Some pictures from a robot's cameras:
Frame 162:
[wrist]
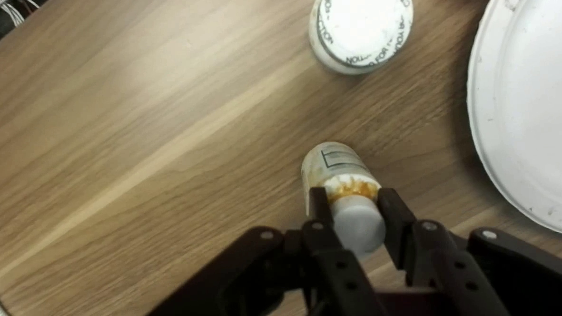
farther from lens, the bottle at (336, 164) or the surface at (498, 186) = The surface at (498, 186)
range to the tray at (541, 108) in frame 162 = 22.4cm
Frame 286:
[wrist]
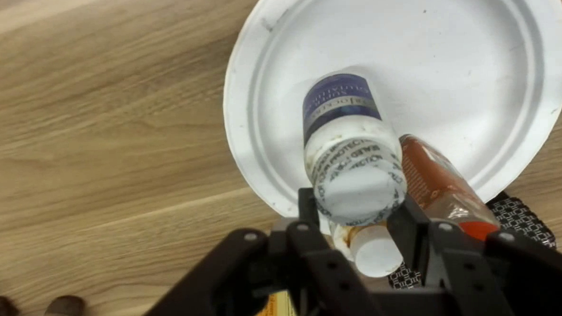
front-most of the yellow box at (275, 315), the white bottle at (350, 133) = The white bottle
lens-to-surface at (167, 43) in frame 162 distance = 23.4cm
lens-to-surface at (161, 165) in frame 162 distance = 25.5cm
